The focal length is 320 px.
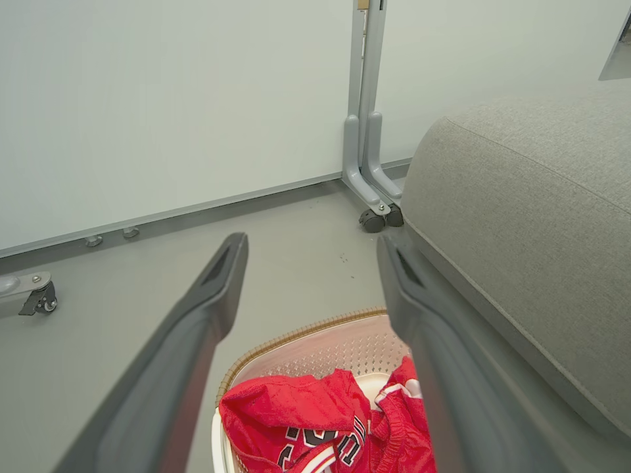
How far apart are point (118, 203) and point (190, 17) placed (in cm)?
41.2

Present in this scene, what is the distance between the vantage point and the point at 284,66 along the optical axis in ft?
2.189

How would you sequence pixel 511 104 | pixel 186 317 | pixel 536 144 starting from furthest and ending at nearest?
pixel 511 104 → pixel 536 144 → pixel 186 317

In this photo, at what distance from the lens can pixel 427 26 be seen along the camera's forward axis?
737 millimetres

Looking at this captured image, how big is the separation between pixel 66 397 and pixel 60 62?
0.560 m

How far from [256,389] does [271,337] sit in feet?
0.743

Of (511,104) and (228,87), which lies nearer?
(511,104)

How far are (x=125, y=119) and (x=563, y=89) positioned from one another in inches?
32.48

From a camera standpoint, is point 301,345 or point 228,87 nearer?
point 301,345

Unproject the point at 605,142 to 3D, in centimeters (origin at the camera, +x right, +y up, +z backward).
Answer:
(37.9, 12.3, -41.5)

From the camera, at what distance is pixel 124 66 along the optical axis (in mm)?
548

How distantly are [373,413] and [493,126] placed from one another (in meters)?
0.458

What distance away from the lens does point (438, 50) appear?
78.5 cm

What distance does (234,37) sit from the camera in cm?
59.4

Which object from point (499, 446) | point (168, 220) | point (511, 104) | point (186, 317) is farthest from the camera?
point (168, 220)

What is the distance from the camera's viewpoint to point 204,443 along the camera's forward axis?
0.460 metres

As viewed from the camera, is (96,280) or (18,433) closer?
(18,433)

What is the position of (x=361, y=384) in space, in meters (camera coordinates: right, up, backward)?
(0.074, -0.237, -0.523)

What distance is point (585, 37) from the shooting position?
952 millimetres

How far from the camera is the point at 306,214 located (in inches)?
34.05

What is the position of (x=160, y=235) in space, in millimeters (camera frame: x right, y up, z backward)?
(-392, 2, -803)

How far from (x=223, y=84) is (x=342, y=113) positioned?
29.8cm

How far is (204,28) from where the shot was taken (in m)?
0.565
